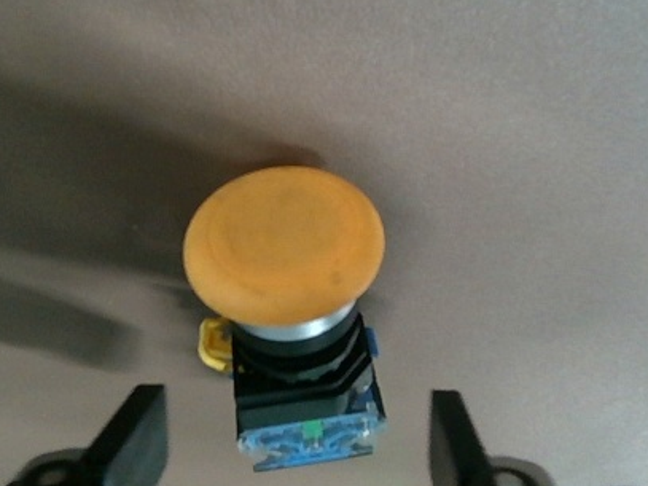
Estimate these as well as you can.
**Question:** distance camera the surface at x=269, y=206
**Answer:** 119 millimetres.

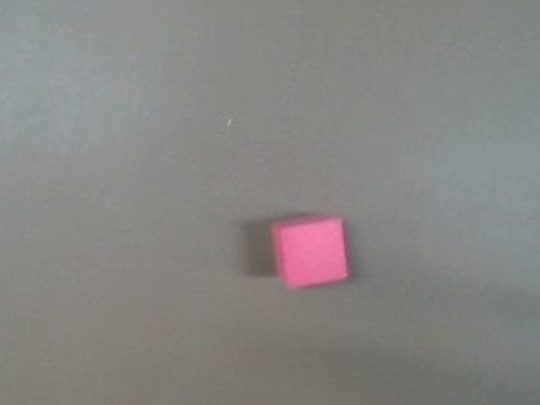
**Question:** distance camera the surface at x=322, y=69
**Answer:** 633 millimetres.

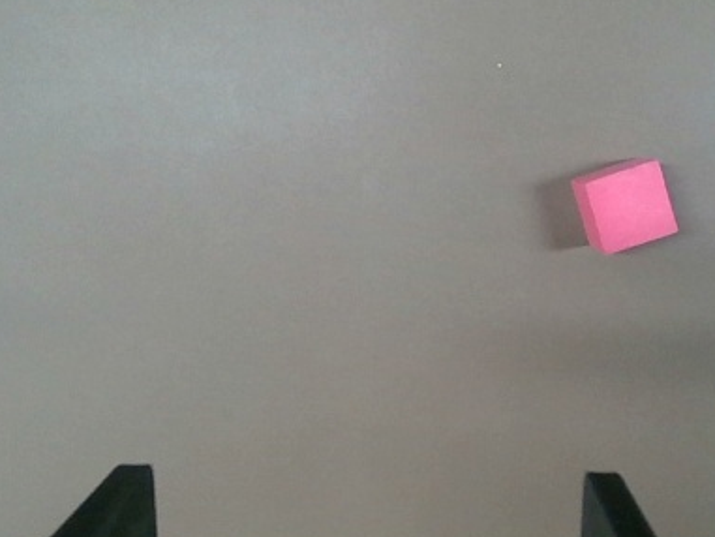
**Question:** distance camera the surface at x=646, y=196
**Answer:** 545 millimetres.

